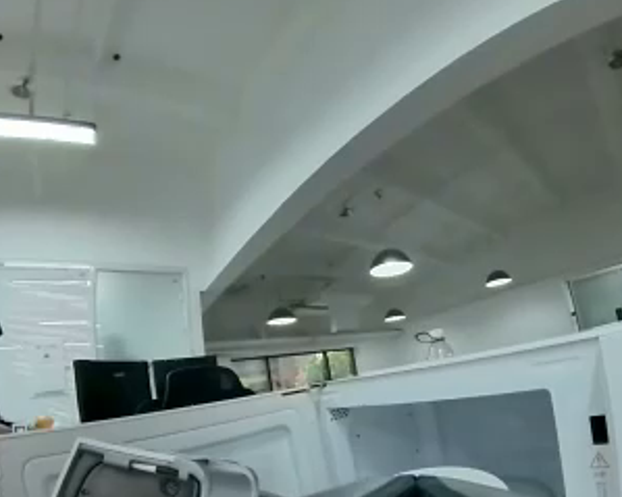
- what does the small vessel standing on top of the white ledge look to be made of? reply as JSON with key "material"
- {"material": "clear glass or plastic"}
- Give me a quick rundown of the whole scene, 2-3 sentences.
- It's a bright, white-walled indoor space, probably an office or lab, with a big curved arch overhead and several lit ceiling lamps. A white cabinet-like structure with a recessed opening fills the lower right, and a grey-and-white framed part sits at the bottom left. Behind it are black monitors, the top of a dark chair and a window with greenery outside.
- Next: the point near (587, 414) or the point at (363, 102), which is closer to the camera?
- the point near (587, 414)
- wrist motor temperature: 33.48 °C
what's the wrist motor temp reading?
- 33.48 °C
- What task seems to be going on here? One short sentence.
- Not clear from this frame, but it may involve the open white unit in front of the camera.
